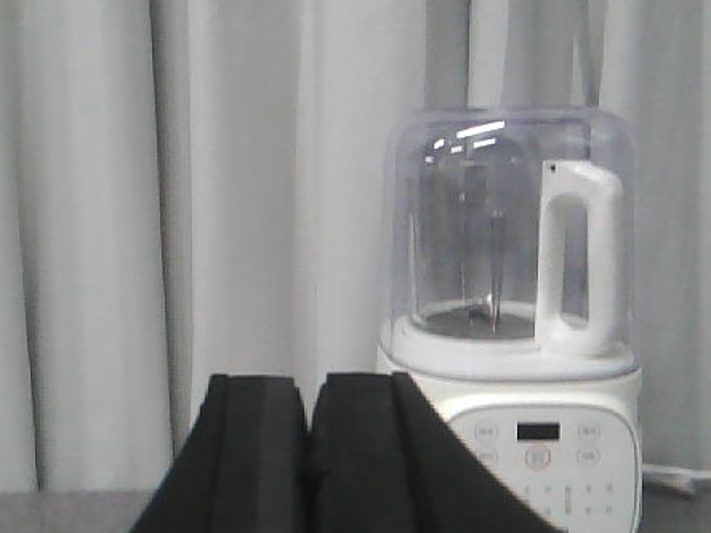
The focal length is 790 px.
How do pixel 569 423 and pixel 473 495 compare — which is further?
pixel 569 423

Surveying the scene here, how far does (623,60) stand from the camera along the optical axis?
74.4 centimetres

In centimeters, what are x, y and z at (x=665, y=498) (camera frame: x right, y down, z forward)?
(28.4, 21.3, 76.9)

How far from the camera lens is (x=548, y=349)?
625 mm

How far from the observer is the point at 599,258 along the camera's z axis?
0.608 metres

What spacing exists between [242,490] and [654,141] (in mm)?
760

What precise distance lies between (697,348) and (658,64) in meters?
0.276

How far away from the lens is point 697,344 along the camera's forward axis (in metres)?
0.803

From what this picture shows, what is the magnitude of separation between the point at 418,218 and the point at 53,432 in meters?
0.412

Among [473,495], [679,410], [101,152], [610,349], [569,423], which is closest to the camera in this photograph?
[473,495]

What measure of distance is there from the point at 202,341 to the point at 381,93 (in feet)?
0.940

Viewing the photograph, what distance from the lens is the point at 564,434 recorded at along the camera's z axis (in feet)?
1.916

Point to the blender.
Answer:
[518,327]

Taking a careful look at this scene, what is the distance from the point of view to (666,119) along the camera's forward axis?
77.2 centimetres

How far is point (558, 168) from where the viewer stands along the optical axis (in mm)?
614

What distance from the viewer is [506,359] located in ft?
2.006

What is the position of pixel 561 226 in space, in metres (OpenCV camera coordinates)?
(0.158, -0.031, 0.624)

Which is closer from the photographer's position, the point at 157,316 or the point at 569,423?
the point at 569,423
